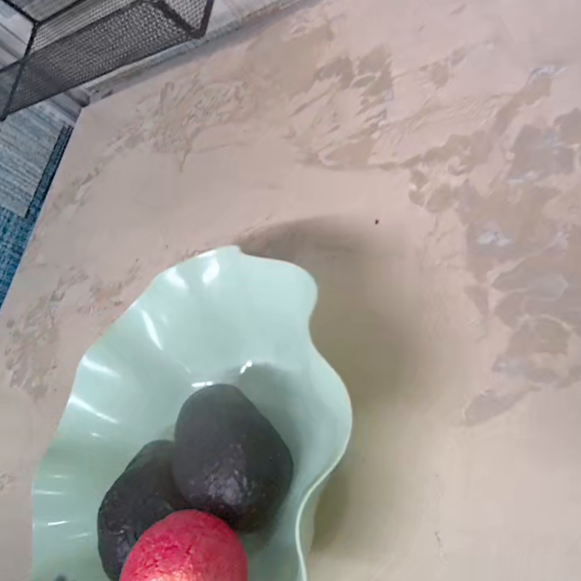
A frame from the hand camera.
Using screen coordinates where y increases downward, is the dy needed to move a cursor from the apple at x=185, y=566 to the avocado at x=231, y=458 positive or negative? Answer in JSON.
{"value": "negative"}
Cutting away the image from the bottom up, is the apple gone before the avocado? Answer in JSON.
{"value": "yes"}
